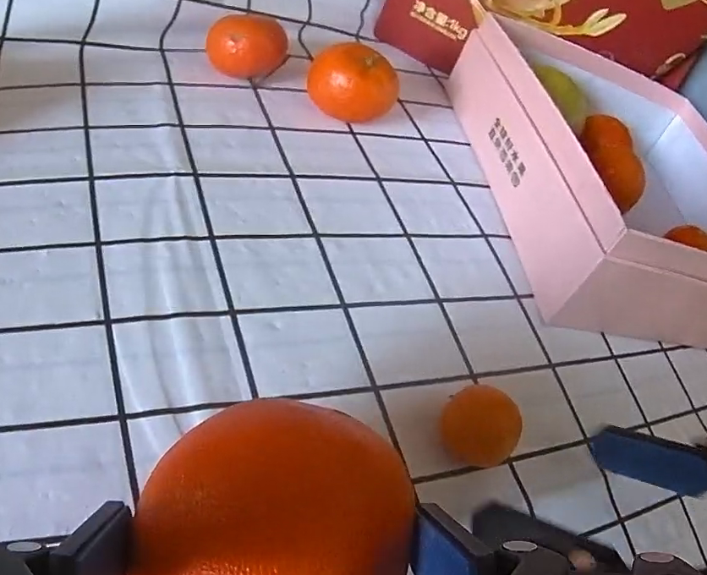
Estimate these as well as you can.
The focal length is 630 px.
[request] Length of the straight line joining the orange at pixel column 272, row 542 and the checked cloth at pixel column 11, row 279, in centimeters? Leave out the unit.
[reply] 16.2
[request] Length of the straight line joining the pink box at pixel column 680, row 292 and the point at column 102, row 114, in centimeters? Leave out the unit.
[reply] 30.2
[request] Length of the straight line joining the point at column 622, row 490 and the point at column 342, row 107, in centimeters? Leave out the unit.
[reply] 23.7
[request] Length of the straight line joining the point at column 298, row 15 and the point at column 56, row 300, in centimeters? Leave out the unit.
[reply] 26.5
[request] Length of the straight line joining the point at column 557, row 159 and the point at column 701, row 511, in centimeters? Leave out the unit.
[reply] 18.6
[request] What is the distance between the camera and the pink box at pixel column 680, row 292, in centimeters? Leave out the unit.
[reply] 29.5
